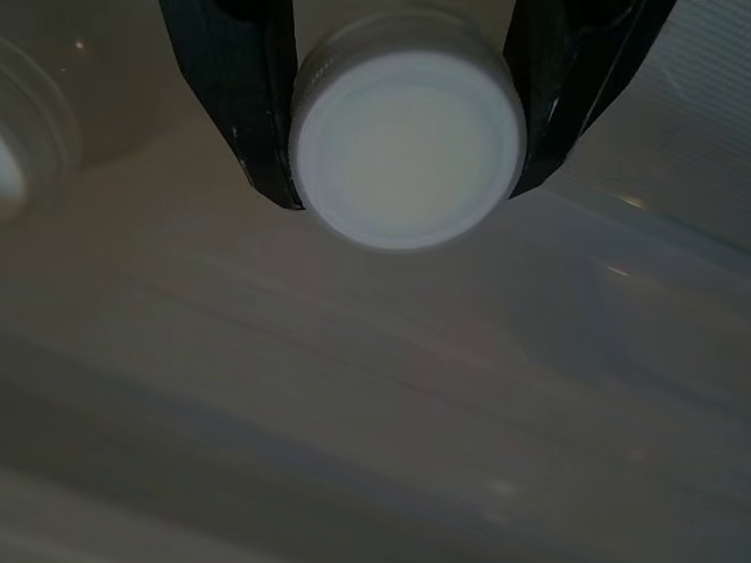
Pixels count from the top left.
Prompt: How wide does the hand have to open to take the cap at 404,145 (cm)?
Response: 3.3 cm

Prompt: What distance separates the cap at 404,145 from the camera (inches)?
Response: 3.0 in

